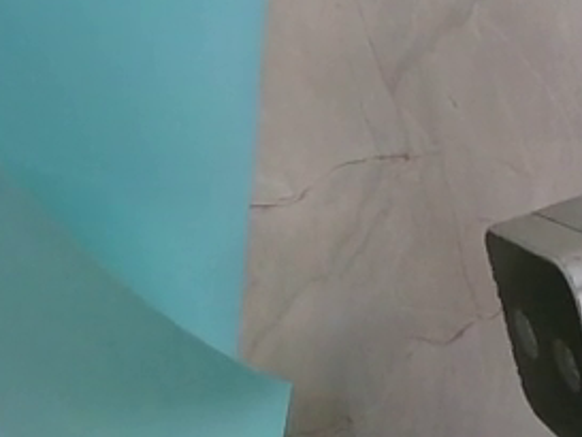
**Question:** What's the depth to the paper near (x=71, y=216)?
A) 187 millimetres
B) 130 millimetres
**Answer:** B

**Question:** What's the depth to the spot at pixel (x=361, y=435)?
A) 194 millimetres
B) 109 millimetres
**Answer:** A

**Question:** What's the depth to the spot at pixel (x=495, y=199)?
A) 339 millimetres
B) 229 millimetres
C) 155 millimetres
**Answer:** B

